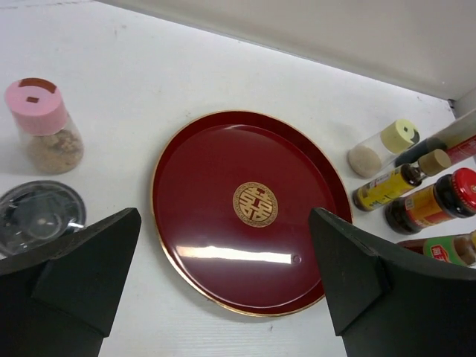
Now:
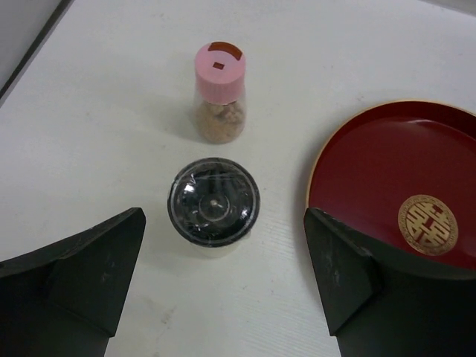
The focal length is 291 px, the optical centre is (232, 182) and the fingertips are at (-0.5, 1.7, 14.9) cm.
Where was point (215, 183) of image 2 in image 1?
[39, 203]
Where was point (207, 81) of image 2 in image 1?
[23, 115]
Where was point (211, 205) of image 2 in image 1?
[39, 224]
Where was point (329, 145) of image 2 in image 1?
[165, 156]
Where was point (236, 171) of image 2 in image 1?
[58, 188]
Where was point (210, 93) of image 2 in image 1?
[31, 125]
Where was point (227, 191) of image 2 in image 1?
[52, 208]
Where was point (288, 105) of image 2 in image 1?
[125, 128]
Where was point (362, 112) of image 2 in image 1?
[189, 124]
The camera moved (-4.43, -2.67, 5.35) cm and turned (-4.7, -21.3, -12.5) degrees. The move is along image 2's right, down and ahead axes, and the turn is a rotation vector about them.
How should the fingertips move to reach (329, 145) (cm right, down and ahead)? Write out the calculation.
In image 1: (165, 156)
Lens distortion: small
With the camera's turn undone = (165, 156) rotated by (4.7, 21.3, 12.5) degrees = (284, 130)
Parallax in x = 284 - 329 = -45 px
Pixels from centre = 284 - 232 = 52 px
Depth = (focal length * move right - pixels from centre * move ahead) / parallax = (291 * (-4.43) - 52 * 5.35) / (-45) = (-1289.13 - 278.2) / (-45) = -1567.33 / (-45) = 34.8 cm
Right of the camera = (x - centre x) * depth / focal length = (329 - 232) * 34.8 / 291 = 11.6 cm
Down from the camera = (y - centre y) * depth / focal length = (145 - 182) * 34.8 / 291 = -4.4 cm
Offset = (right, down, depth) - fingertips = (11.6, -4.4, 34.8) - (-0.5, 1.7, 14.9) = (12.1, -6.1, 19.9) cm
Would closing now pinch that exact spot? no
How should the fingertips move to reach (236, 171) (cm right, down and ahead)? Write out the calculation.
In image 1: (58, 188)
Lens distortion: small
With the camera's turn undone = (58, 188) rotated by (4.7, 21.3, 12.5) degrees = (186, 143)
Parallax in x = 186 - 236 = -50 px
Pixels from centre = 186 - 232 = -46 px
Depth = (focal length * move right - pixels from centre * move ahead) / parallax = (291 * (-4.43) - (-46) * 5.35) / (-50) = (-1289.13 - (-246.1)) / (-50) = -1043.03 / (-50) = 20.9 cm
Right of the camera = (x - centre x) * depth / focal length = (236 - 232) * 20.9 / 291 = 0.3 cm
Down from the camera = (y - centre y) * depth / focal length = (171 - 182) * 20.9 / 291 = -0.8 cm
Offset = (right, down, depth) - fingertips = (0.3, -0.8, 20.9) - (-0.5, 1.7, 14.9) = (0.8, -2.5, 6.0) cm
Would closing now pinch that exact spot? no
